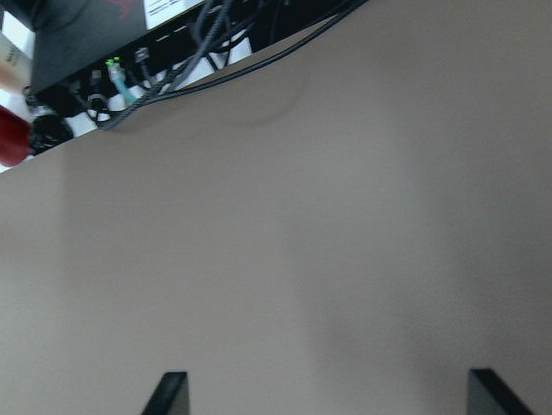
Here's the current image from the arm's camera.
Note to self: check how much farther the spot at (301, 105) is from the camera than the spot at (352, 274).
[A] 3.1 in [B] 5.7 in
A
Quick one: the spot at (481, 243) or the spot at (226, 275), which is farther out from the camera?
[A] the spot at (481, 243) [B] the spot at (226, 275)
B
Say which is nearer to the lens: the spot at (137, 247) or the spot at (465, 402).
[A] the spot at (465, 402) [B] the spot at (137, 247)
A
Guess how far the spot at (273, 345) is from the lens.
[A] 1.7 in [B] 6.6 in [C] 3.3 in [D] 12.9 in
D
